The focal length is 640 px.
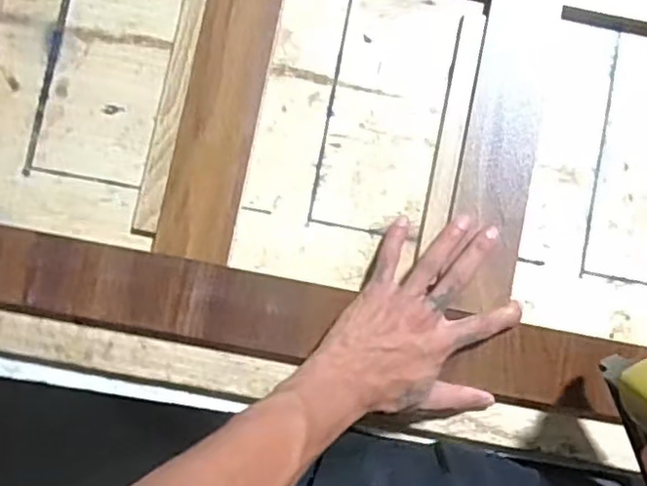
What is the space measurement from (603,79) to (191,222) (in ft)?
1.22

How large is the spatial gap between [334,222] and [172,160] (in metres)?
0.14

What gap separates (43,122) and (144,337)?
199 mm

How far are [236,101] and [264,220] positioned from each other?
0.10 m

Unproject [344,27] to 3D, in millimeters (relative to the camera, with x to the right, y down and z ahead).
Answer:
(19, -186, 539)

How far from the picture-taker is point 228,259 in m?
0.54

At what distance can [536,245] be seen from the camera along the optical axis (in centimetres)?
53.6

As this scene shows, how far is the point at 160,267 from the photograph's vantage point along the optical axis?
1.765 ft

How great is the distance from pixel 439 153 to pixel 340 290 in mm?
141

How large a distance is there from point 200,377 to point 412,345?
0.18 meters

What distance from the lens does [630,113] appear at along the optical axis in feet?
1.74

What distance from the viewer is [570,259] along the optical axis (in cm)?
53.3

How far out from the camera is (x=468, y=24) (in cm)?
52.6

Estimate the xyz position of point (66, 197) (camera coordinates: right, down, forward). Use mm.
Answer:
(-211, -40, 554)

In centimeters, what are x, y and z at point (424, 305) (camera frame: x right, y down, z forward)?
(7.8, 4.8, 49.3)

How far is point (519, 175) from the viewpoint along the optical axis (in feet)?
1.70

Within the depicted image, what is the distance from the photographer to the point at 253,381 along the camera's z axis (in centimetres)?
54.7

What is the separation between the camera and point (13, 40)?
553 millimetres
